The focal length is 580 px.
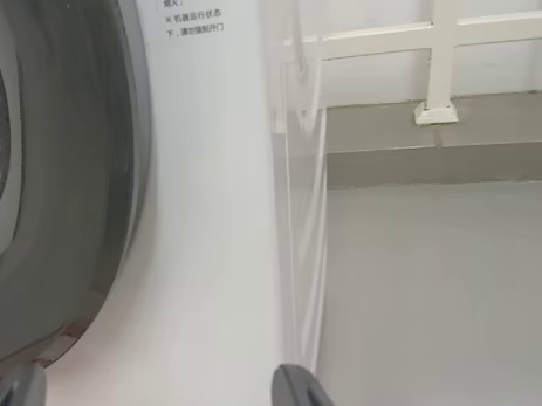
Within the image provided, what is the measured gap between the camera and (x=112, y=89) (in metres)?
0.30

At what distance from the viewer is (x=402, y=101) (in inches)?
53.55

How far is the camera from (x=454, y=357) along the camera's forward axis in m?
0.77

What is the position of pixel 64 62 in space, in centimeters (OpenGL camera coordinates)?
(-10.4, 7.1, -29.7)

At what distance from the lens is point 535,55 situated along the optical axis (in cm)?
137.3

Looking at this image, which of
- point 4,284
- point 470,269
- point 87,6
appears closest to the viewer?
point 87,6

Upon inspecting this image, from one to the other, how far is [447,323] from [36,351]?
0.60 m

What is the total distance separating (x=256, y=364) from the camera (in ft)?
1.33

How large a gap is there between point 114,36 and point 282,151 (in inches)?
4.76

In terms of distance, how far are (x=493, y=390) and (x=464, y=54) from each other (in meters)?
0.84

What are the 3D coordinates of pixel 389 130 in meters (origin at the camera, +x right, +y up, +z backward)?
(0.220, 0.134, -1.261)

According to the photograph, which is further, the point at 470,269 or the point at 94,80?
the point at 470,269

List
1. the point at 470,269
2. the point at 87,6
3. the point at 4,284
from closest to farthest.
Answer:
the point at 87,6 → the point at 4,284 → the point at 470,269

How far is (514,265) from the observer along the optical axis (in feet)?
3.11

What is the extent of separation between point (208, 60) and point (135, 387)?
0.839 ft

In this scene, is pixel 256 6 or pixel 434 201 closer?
pixel 256 6

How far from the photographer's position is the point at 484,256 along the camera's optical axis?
97.8cm

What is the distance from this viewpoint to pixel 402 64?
52.16 inches

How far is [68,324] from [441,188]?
0.94 m

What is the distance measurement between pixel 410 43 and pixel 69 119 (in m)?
1.02

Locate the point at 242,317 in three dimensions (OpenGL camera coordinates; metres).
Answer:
(-0.018, -0.075, -0.388)

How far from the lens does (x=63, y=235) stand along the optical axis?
1.129 ft
